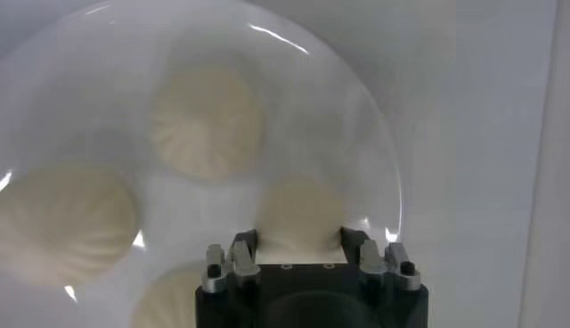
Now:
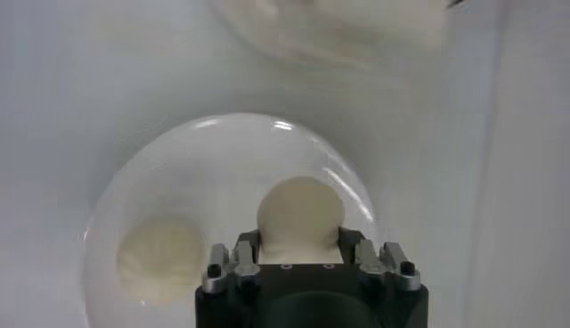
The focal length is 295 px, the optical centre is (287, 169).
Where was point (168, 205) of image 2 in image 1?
[83, 142]
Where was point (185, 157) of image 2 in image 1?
[99, 65]
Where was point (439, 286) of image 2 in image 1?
[491, 256]
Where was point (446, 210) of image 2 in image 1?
[502, 150]
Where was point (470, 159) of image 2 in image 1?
[538, 74]
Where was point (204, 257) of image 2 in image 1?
[146, 219]
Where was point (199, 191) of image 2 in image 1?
[131, 120]
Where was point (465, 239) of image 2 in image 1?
[528, 190]
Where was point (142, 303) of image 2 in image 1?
[57, 288]
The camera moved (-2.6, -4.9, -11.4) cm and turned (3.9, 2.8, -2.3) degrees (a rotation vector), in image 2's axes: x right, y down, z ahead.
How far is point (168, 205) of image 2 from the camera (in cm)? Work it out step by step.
Same point in image 1: (83, 142)
Lens distortion: small
Corrected for the turn = (83, 142) rotated by (-3.9, -2.8, 2.3) degrees = (63, 153)
Shift in x = 63 - 168 = -105 px
Pixels from centre = 63 - 287 = -224 px
Depth = (focal length · move right - pixels from centre · move ahead) / shift = (295 · (-2.6) - (-224) · (-11.4)) / (-105) = (-767 - 2553.6) / (-105) = -3320.6 / (-105) = 31.6 cm
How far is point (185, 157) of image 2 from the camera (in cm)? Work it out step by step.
Same point in image 1: (99, 65)
Lens distortion: small
Corrected for the turn = (99, 65) rotated by (-3.9, -2.8, 2.3) degrees = (87, 76)
Shift in x = 87 - 185 = -98 px
Pixels from centre = 87 - 287 = -200 px
Depth = (focal length · move right - pixels from centre · move ahead) / shift = (295 · (-2.6) - (-200) · (-11.4)) / (-98) = (-767 - 2280) / (-98) = -3047 / (-98) = 31.1 cm
